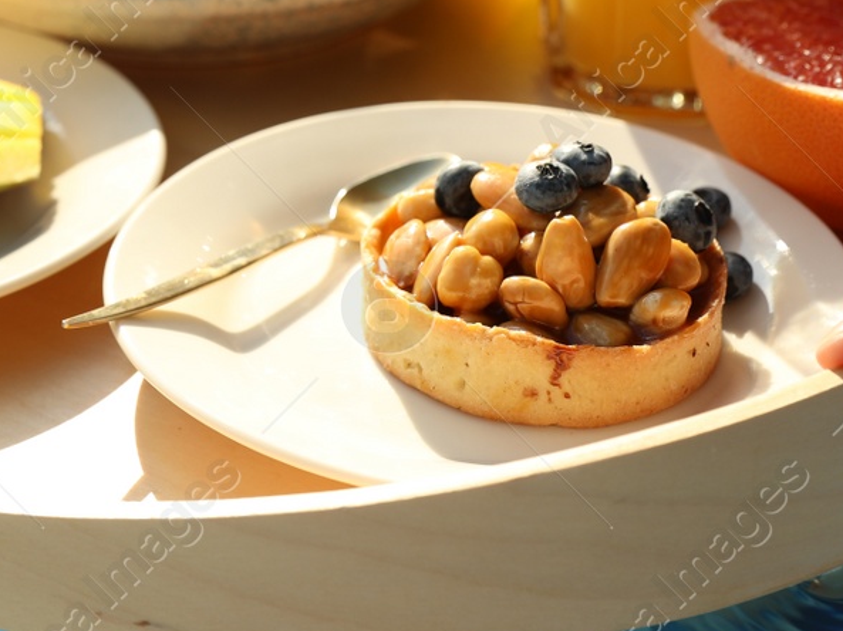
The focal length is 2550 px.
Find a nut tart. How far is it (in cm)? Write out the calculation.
Location: (543, 293)
Edge pixels: (366, 280), (720, 311)
Apparent size = √((720 - 366)² + (311 - 280)²) = 355 px
Actual size ≈ 8.7 cm
Distance from the camera = focal length × actual size / apparent size = 2550 × 8.7 / 355 = 62.5 cm
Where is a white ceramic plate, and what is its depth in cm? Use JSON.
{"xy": [310, 293], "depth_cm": 66.6}
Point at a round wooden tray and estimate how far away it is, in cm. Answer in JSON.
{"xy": [165, 492], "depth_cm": 62.2}
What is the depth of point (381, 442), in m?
0.61
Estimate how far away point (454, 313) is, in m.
0.63
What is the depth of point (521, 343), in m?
0.61
